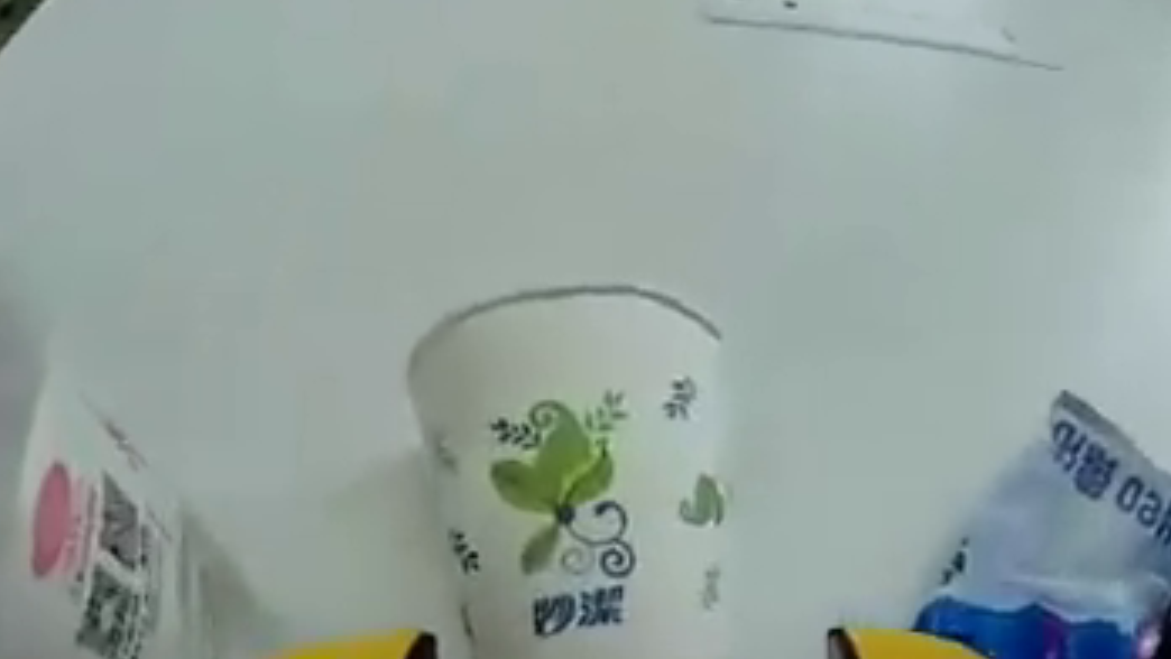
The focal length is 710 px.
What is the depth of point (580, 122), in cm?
29.0
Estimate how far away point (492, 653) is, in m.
0.117
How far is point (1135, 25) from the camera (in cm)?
60.8
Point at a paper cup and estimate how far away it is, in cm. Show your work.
Pixel: (570, 401)
Endpoints: (438, 511), (726, 482)
Apparent size = sqrt((726 - 438)^2 + (511 - 482)^2) = 289 px
Physical size ≈ 5.7 cm
Depth = focal length * physical size / apparent size = 710 * 5.7 / 289 = 14.0 cm
